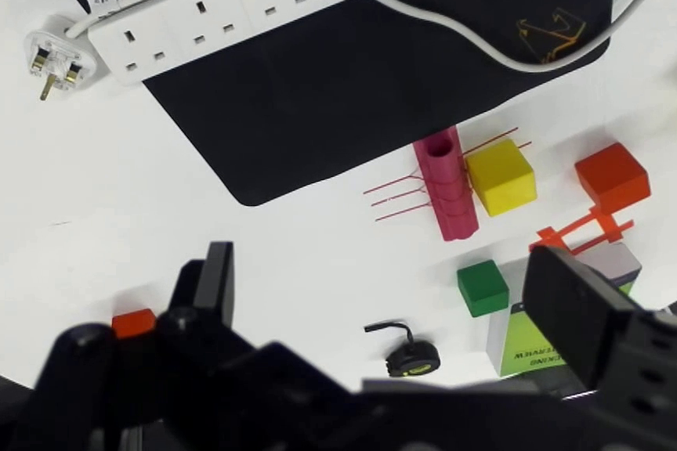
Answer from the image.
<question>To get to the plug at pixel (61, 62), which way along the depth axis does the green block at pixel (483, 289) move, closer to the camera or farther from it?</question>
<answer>closer</answer>
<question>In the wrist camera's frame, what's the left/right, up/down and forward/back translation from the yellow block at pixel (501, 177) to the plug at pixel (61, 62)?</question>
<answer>left 0.373 m, then up 0.077 m, then back 0.144 m</answer>
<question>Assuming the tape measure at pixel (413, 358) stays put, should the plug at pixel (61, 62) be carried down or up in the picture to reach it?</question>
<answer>down</answer>
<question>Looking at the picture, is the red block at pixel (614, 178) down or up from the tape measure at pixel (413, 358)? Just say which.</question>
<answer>up</answer>
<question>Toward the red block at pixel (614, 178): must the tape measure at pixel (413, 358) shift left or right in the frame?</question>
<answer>right</answer>
